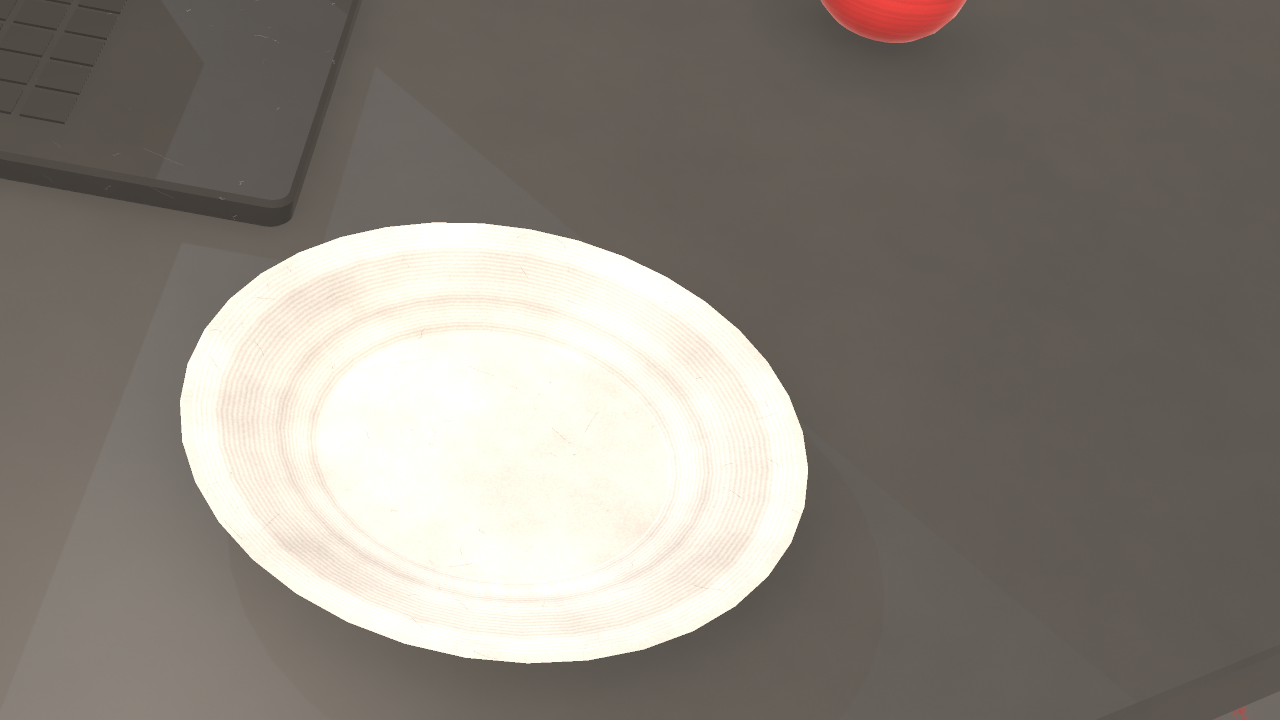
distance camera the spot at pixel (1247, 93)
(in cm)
89 cm
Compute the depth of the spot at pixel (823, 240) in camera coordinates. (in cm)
74 cm
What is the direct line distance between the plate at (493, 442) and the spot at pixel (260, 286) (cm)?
9 cm
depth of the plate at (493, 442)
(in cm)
62 cm
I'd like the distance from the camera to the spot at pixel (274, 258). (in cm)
68 cm
